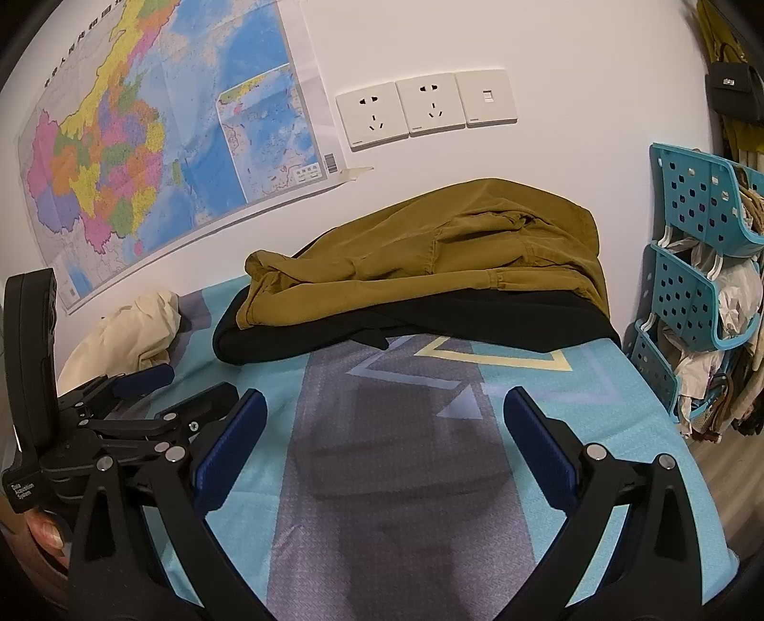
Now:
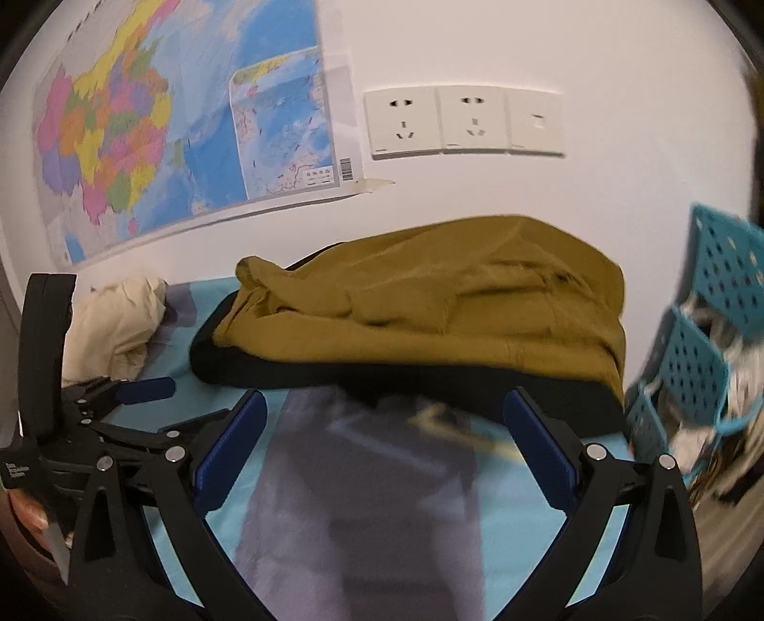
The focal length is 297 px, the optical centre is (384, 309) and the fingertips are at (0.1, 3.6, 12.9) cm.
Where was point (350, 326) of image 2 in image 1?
[355, 283]
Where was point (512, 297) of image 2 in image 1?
[486, 238]
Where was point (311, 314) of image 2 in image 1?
[320, 281]
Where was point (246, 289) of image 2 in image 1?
[256, 280]
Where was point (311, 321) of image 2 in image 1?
[321, 287]
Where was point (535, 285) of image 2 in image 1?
[505, 227]
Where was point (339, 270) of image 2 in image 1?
[338, 248]
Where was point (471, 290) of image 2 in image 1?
[449, 235]
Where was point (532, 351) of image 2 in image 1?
[510, 275]
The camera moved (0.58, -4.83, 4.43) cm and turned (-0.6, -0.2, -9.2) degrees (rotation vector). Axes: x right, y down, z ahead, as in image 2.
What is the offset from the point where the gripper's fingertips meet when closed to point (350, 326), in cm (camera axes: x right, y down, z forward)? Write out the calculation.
Match in image 1: (355, 283)
Lens distortion: small
With the camera's turn undone = (355, 283) rotated by (0.6, 0.2, 9.2) degrees = (361, 276)
Parallax in y = 276 - 326 = -50 px
Pixels from centre = 276 - 309 = -33 px
Depth = (focal length · move down - pixels from centre · move ahead) / parallax = (297 · (-4.83) - (-33) · 4.43) / (-50) = (-1434.51 - (-146.19)) / (-50) = -1288.32 / (-50) = 25.8 cm
Right of the camera = (x - centre x) · depth / focal length = (350 - 384) · 25.8 / 297 = -3.0 cm
Down from the camera = (y - centre y) · depth / focal length = (326 - 309) · 25.8 / 297 = 1.5 cm
From the fingertips = (right, down, depth) - fingertips = (-3.0, 1.5, 25.8) - (0.1, 3.6, 12.9) = (-3.1, -2.1, 12.9) cm
Between the fingers? no
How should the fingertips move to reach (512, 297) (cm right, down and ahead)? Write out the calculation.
Match in image 1: (486, 238)
Lens distortion: too large to triangulate
Depth ≈ 24.6 cm
Right of the camera ≈ 11.3 cm
Down from the camera ≈ -1.0 cm
From the fingertips = (right, down, depth) - fingertips = (11.3, -1.0, 24.6) - (0.1, 3.6, 12.9) = (11.2, -4.6, 11.7) cm
Between the fingers? no
